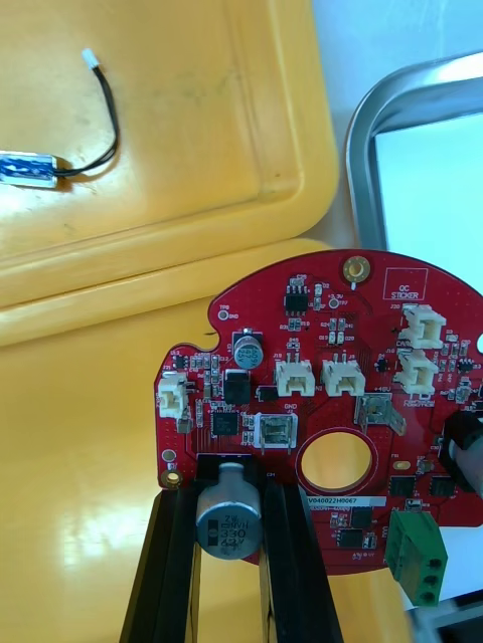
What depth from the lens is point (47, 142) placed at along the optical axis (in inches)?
8.00

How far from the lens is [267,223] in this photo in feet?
0.514

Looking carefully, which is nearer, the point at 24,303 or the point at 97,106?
the point at 24,303

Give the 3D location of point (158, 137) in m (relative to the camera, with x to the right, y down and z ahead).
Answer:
(-0.039, -0.092, 0.207)

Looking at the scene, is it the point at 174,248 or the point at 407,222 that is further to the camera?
the point at 407,222

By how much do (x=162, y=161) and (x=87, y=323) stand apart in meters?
0.101

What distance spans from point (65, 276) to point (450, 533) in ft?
1.008

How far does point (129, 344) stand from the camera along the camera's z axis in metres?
0.229

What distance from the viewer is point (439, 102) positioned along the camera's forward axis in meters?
0.201

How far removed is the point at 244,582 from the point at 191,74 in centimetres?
32.0

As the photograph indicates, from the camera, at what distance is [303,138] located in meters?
0.151

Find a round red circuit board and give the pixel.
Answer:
(331, 402)

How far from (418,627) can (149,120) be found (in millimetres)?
385

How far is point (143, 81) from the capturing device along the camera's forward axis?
201 mm

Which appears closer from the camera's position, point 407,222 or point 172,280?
point 172,280

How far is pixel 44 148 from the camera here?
0.204 metres

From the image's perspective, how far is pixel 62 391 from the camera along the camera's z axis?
231 mm

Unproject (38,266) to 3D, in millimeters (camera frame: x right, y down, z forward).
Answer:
(-76, -18, 154)
